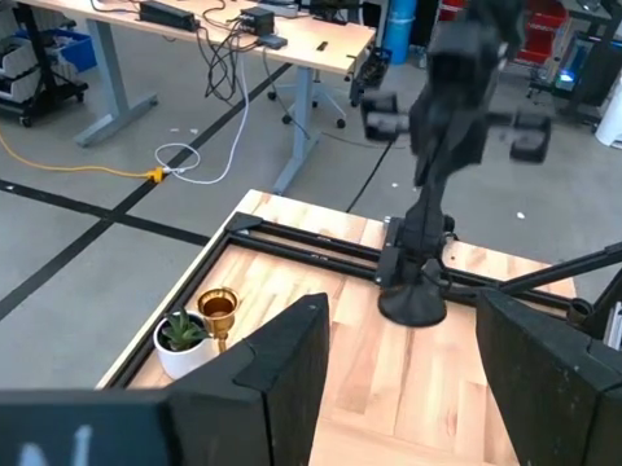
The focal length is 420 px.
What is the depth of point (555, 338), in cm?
7.6
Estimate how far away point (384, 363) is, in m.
0.70
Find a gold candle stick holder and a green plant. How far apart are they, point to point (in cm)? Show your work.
Gold candle stick holder: at (218, 302), depth ≈ 33.2 cm
Green plant: at (184, 332), depth ≈ 59.1 cm
Offset in the image plane ≈ 16.3 cm
Depth offset = 59.1 - 33.2 = 25.9 cm
Straight-line distance = √(offset in the image plane² + depth offset²) = √(16.3² + 25.9²) = 30.6 cm
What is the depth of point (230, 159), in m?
2.60
